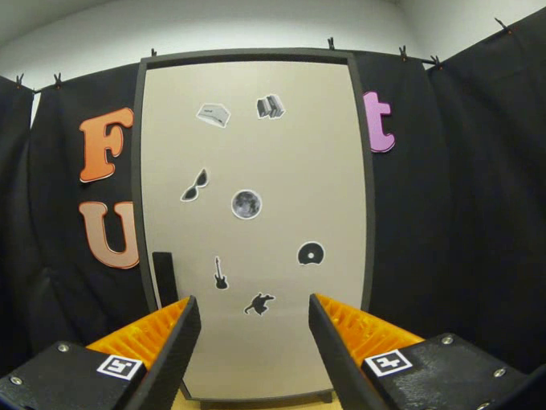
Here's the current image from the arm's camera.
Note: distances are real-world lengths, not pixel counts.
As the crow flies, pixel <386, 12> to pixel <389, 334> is 71.0 in.
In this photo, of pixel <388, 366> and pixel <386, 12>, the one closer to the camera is pixel <388, 366>.
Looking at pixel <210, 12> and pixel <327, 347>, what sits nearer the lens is pixel <327, 347>.
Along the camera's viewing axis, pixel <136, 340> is 3.6 in out.
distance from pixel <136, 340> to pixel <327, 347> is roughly 3.5 in
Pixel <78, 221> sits 29.5 in from the camera.
